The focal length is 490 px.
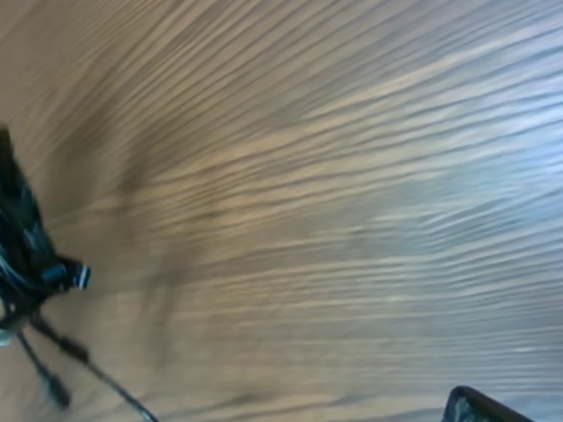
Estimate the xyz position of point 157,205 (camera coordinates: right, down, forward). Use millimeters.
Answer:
(-95, -4, 363)

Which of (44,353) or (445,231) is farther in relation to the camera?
(44,353)

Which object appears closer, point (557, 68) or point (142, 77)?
point (557, 68)

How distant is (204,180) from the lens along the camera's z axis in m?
0.337

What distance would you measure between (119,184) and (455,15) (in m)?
0.266

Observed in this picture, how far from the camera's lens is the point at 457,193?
0.250 metres

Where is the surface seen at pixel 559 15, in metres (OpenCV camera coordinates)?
(0.116, -0.082, 0.227)

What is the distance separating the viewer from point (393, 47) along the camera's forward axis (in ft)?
0.869

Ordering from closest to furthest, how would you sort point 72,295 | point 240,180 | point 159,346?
point 240,180, point 159,346, point 72,295

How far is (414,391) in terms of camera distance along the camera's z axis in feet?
0.860

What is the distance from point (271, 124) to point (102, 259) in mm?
200

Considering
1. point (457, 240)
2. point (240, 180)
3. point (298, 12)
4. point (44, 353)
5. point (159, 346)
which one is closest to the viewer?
point (457, 240)

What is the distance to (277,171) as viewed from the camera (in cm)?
30.4

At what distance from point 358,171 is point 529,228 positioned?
0.085 meters

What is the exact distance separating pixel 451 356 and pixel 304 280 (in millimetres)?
88

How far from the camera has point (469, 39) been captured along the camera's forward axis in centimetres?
24.6

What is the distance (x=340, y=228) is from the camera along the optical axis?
0.928 ft

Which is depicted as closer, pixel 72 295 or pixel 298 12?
pixel 298 12

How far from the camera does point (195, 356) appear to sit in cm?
34.6

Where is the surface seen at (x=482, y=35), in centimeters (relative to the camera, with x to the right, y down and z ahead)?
(9.1, -8.1, 24.3)

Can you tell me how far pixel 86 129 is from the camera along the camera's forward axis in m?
0.410

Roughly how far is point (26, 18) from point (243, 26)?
11.09 inches
